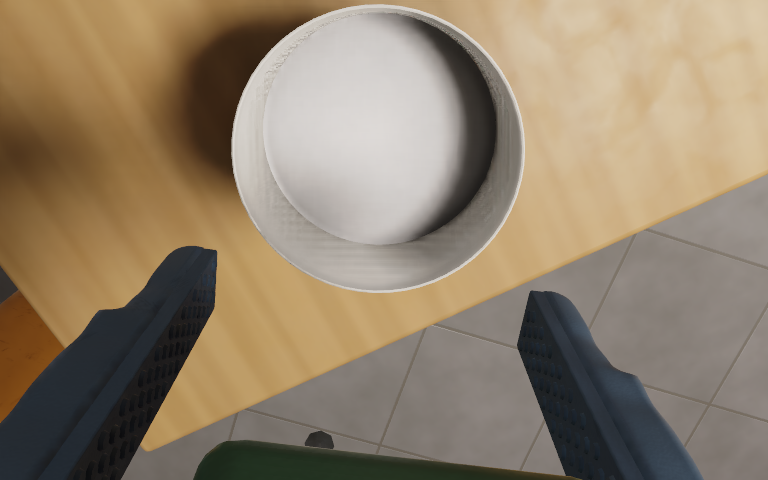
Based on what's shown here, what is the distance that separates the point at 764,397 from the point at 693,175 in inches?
53.88

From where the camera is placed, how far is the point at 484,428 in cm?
150.6

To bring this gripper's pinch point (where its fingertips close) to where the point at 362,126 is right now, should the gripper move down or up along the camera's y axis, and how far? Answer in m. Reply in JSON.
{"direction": "up", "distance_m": 0.062}

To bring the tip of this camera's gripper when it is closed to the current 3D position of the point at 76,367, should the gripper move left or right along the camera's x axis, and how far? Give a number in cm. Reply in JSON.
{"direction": "left", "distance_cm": 4.7}

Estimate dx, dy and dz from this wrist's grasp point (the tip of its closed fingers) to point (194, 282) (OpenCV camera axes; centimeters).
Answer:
(-3.9, -0.6, -2.4)

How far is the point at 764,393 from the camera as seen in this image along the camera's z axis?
146.9 cm

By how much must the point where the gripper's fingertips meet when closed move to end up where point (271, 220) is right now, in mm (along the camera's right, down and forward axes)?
(-40, -23, 83)

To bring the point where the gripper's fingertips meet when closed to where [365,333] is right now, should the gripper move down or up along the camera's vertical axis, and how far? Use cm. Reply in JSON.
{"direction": "down", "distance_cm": 4.2}

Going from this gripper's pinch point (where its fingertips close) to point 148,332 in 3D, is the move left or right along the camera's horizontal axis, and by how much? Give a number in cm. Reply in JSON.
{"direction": "left", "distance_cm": 4.1}

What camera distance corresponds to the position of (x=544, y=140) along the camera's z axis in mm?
353

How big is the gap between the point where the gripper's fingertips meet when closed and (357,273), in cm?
9.0

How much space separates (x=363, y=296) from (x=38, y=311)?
0.644 ft

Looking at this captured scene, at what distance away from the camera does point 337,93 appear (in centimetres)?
26.5

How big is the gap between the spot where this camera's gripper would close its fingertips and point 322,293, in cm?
22.1

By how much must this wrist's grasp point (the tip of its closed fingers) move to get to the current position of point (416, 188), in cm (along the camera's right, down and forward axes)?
(1.7, -3.7, 11.1)

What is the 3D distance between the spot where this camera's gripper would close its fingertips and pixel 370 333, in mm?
231

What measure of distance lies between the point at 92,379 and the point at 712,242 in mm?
1436

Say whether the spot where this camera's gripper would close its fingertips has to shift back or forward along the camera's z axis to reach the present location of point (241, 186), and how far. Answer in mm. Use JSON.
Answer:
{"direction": "forward", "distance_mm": 68}

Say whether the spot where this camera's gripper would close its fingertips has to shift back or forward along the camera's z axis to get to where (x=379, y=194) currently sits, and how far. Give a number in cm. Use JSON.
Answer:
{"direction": "forward", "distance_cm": 11.2}

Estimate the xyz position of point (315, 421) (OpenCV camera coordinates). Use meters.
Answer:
(-0.158, 0.420, 1.501)
